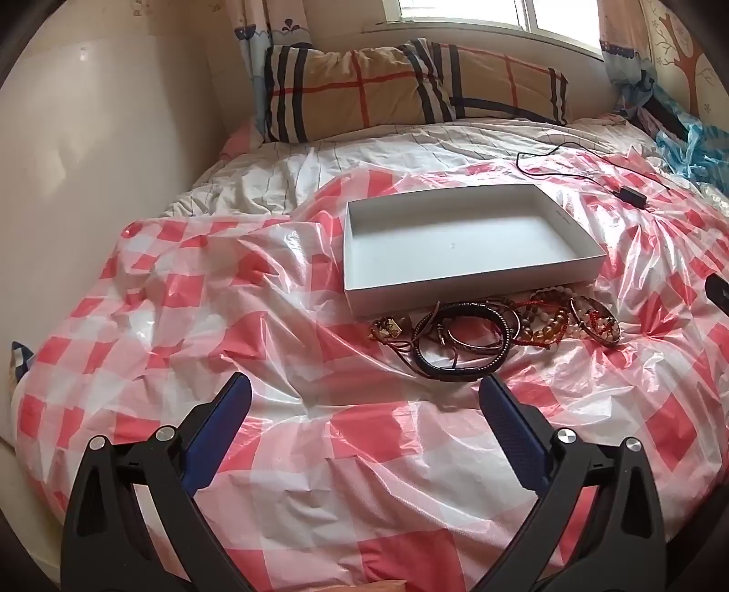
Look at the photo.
* **distance camera to the shallow white box at x=464, y=246 (centimeters):** 31.8
* **proximity winner the red-and-white checked plastic sheet at x=318, y=455 vs the spot at x=496, y=514:** spot at x=496, y=514
* **distance from the red-and-white checked plastic sheet at x=318, y=455 to the spot at x=489, y=465 (centimeters):** 10.2
* **the spot at x=385, y=200 vs the spot at x=489, y=465 closest:** spot at x=489, y=465
